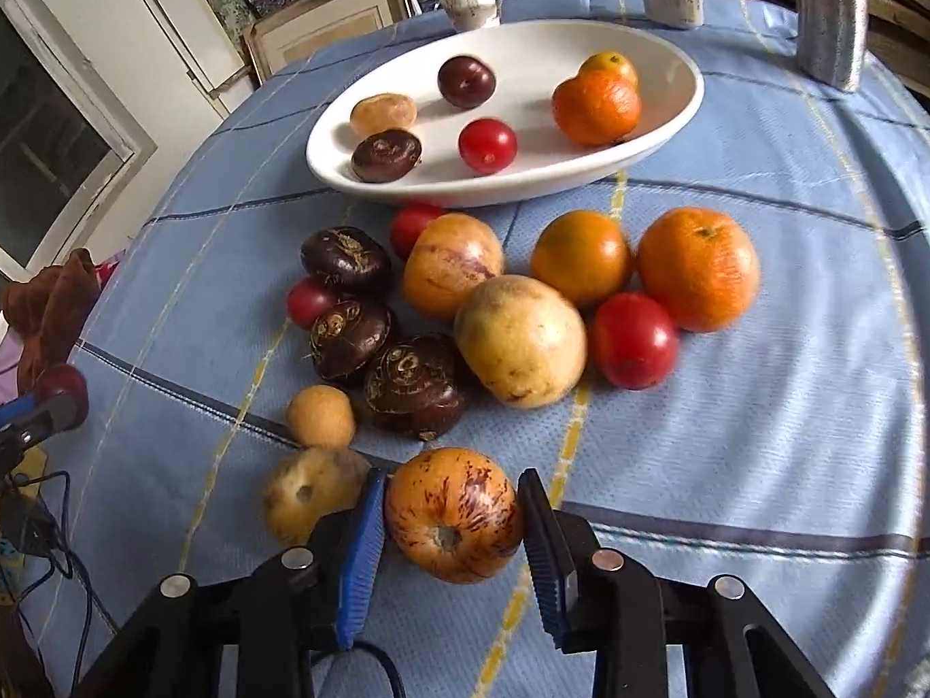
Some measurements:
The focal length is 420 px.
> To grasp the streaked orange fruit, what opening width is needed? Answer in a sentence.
A gripper closing on the streaked orange fruit needs an opening of about 1.4 inches.
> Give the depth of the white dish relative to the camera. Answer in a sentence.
The camera sees the white dish at a depth of 6.4 inches.
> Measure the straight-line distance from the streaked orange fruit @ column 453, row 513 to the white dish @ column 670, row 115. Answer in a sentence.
In the real scene, the streaked orange fruit and the white dish are separated by 8.2 inches, point to point.
